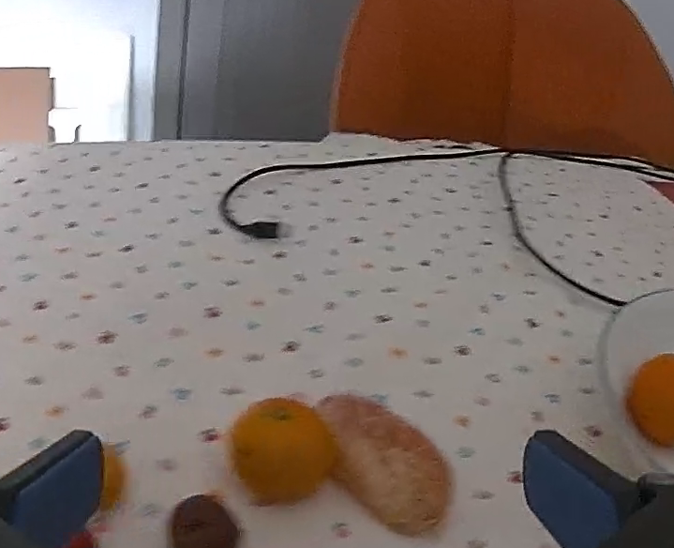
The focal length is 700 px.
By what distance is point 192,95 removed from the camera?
1.71m

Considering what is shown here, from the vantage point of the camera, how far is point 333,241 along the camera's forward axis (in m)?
0.43

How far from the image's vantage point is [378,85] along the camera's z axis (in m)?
0.72

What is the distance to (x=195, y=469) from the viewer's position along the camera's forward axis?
0.852 feet

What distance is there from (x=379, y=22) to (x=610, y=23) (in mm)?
329

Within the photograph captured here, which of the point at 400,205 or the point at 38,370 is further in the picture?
the point at 400,205

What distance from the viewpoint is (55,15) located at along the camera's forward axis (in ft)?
4.95

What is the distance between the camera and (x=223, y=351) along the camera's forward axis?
32.4 cm

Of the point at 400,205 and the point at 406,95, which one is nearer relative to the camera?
the point at 400,205

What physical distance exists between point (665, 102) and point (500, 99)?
22.0 centimetres

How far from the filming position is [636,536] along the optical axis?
0.258 feet

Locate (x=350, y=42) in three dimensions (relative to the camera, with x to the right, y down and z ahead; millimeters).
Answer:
(14, -242, 705)

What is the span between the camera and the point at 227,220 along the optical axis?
434 millimetres

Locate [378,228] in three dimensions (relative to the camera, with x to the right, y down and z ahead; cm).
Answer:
(2.7, -3.0, 45.7)

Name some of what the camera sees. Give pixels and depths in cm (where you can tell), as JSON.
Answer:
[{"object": "black cable", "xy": [381, 159]}, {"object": "dark brown fruit", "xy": [201, 531], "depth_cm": 21.5}, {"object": "pomelo segment", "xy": [391, 476], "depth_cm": 25.5}, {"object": "small kumquat", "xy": [112, 476]}, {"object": "orange chair", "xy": [502, 59], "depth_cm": 81.0}]

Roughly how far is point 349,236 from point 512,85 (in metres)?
0.49

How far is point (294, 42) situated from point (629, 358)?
153.8cm

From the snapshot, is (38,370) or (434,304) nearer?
(38,370)
